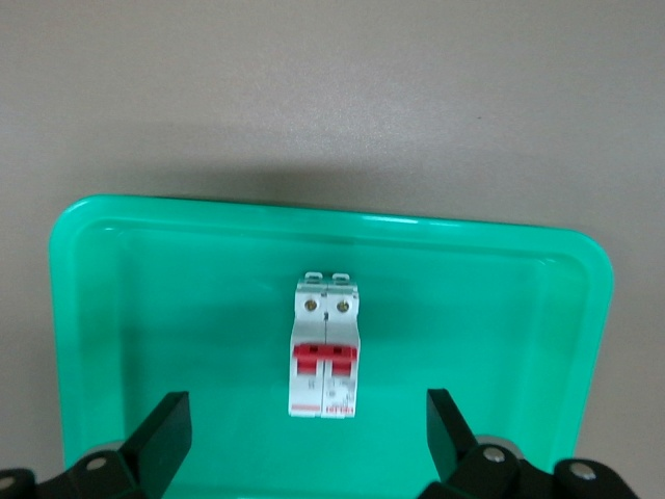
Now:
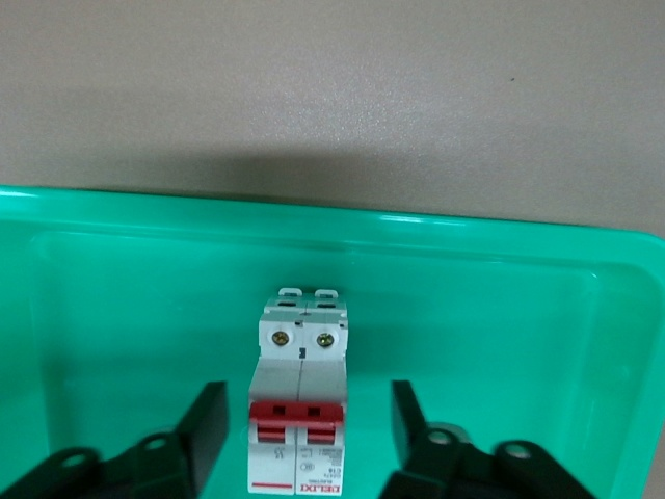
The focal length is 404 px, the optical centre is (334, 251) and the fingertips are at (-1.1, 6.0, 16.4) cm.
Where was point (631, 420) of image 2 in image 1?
[570, 369]
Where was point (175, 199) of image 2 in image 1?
[227, 204]
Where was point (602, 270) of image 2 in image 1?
[549, 260]
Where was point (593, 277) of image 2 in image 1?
[543, 264]
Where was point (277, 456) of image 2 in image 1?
[310, 387]
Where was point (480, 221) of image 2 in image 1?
[457, 222]
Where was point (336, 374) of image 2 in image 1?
[351, 330]
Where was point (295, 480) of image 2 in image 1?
[322, 404]
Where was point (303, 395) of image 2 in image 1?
[329, 341]
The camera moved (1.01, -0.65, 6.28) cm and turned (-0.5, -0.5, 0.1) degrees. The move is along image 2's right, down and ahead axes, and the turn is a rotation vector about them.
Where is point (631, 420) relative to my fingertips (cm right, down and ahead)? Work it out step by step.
Same point in image 1: (570, 369)
Lens distortion: small
Without the rotation = (570, 369) rotated by (0.5, 0.5, -0.1) degrees = (574, 365)
Parallax in x = 574 − 631 = -57 px
Pixels from centre = 574 − 334 = 240 px
Depth = (focal length × move right − pixels from centre × move ahead) / parallax = (404 × 1.01 − 240 × 6.28) / (-57) = (408.04 − 1507.2) / (-57) = -1099.16 / (-57) = 19.3 cm
Right of the camera ≈ 14.4 cm
Down from the camera ≈ 8.2 cm
Offset = (right, down, depth) − fingertips = (14.4, 8.2, 19.3) − (-1.1, 6.0, 16.4) = (15.5, 2.2, 2.9) cm
Is that point where the fingertips would close? no
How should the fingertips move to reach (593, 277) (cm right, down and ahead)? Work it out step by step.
Same point in image 1: (543, 264)
Lens distortion: small
Without the rotation = (543, 264) rotated by (0.5, 0.5, -0.1) degrees = (547, 260)
Parallax in x = 547 − 593 = -46 px
Pixels from centre = 547 − 334 = 213 px
Depth = (focal length × move right − pixels from centre × move ahead) / parallax = (404 × 1.01 − 213 × 6.28) / (-46) = (408.04 − 1337.64) / (-46) = -929.6 / (-46) = 20.2 cm
Right of the camera ≈ 13.1 cm
Down from the camera ≈ 1.3 cm
Offset = (right, down, depth) − fingertips = (13.1, 1.3, 20.2) − (-1.1, 6.0, 16.4) = (14.2, -4.7, 3.8) cm
Is that point where the fingertips would close? no
